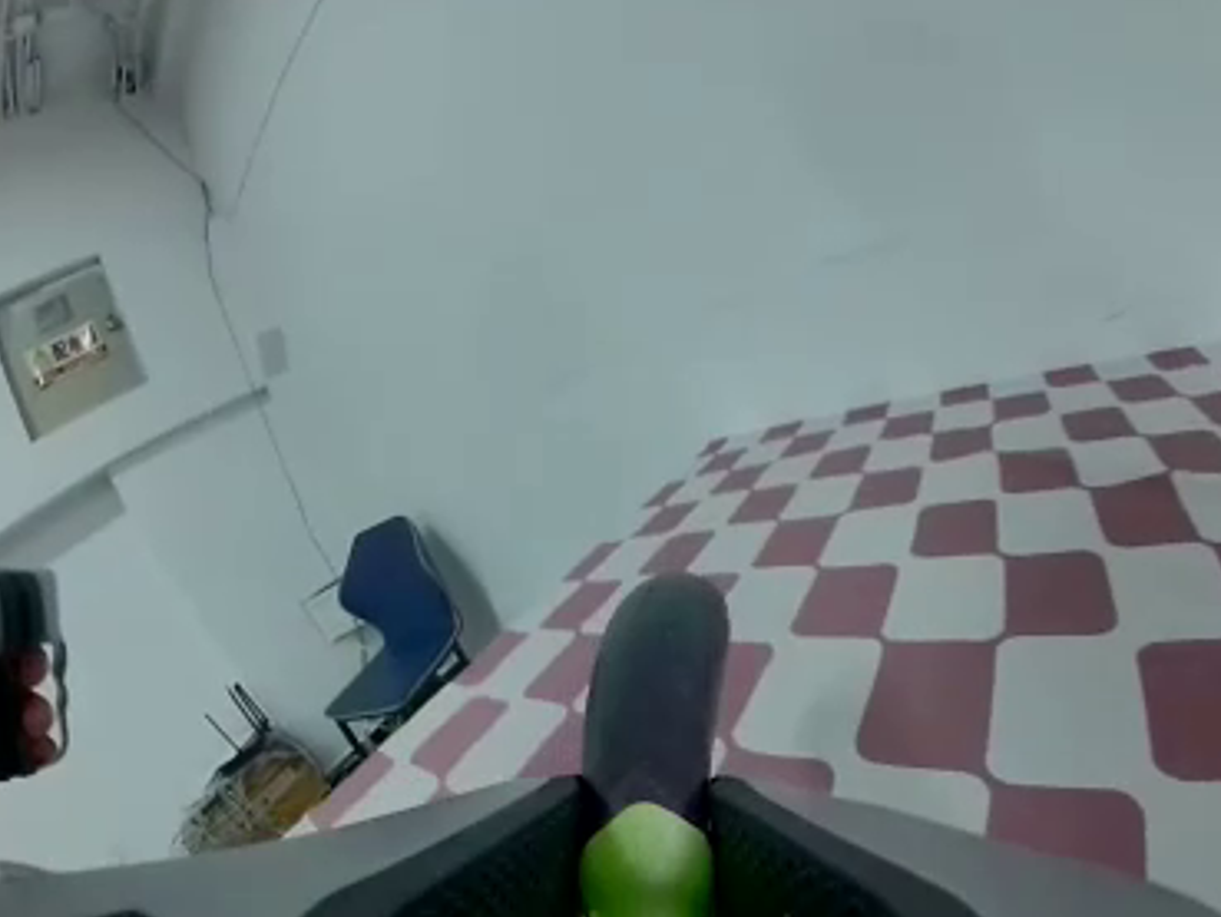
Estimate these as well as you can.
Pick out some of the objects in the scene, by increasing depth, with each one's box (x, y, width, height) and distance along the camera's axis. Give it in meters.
1. wicker basket: [175, 735, 156, 119], 1.450 m
2. blue chair: [328, 516, 142, 242], 1.536 m

